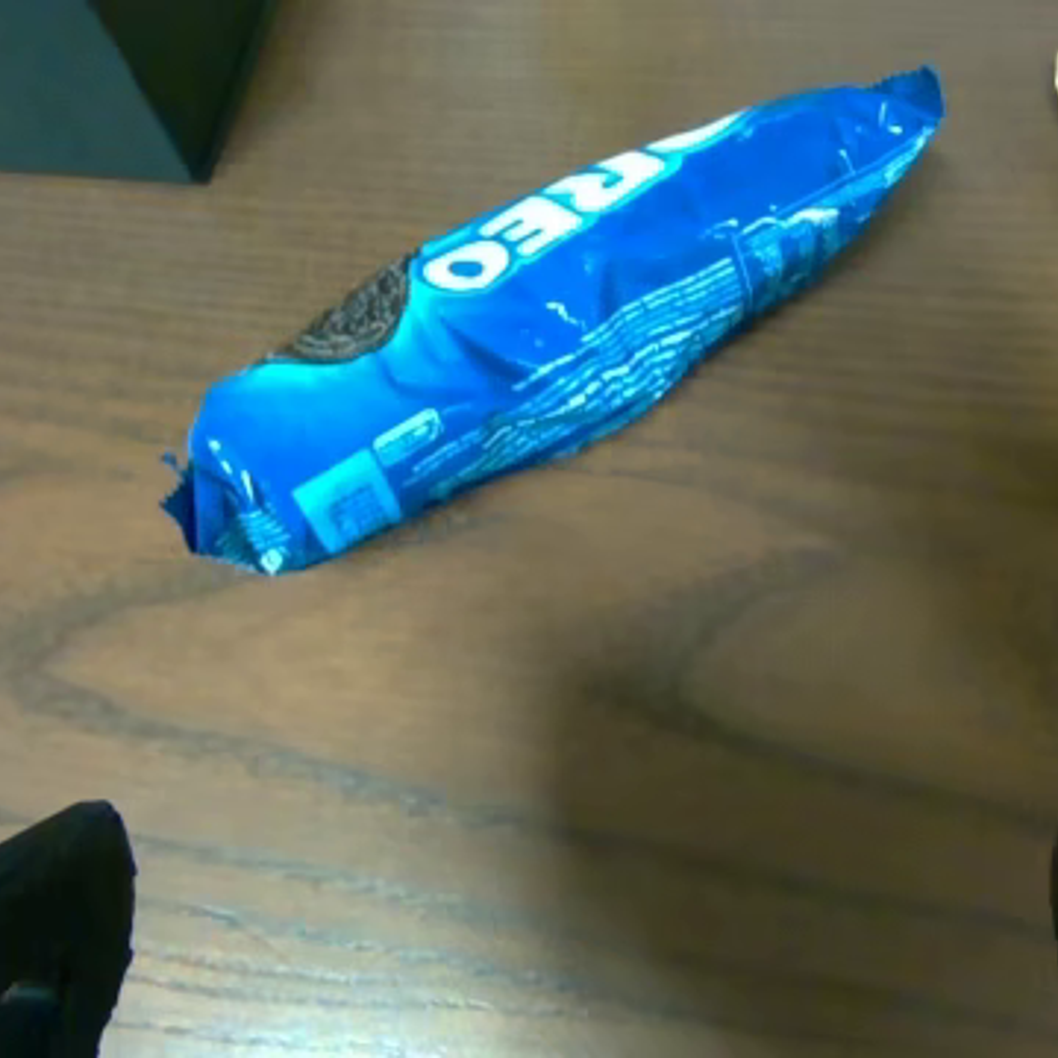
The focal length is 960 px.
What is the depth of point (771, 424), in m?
0.22
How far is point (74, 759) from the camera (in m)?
0.20
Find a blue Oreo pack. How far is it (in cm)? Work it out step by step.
Pixel: (512, 342)
Opposite edges: (166, 507), (927, 143)
Span in the image = √((927 - 166)² + (507 - 143)²) = 844 px
Real span ≈ 17.3 cm
Depth = focal length × real span / span in the image = 960 × 17.3 / 844 = 19.7 cm
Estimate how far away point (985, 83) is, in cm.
25.7
